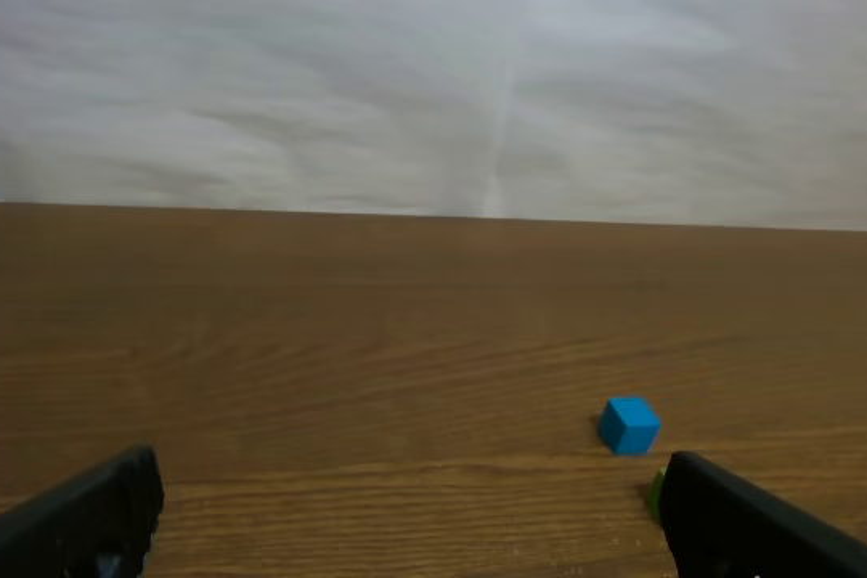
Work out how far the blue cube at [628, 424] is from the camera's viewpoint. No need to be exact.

Approx. 34 cm.

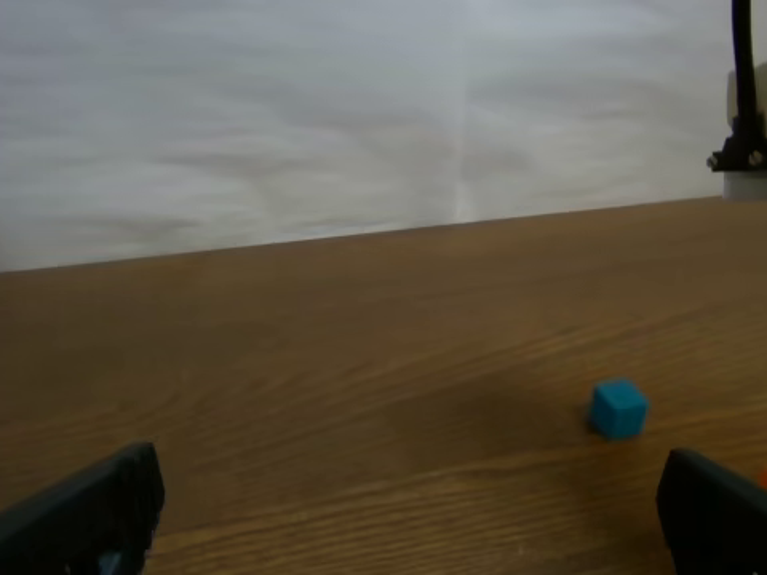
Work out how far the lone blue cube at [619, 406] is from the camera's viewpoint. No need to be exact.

Approx. 34 cm.

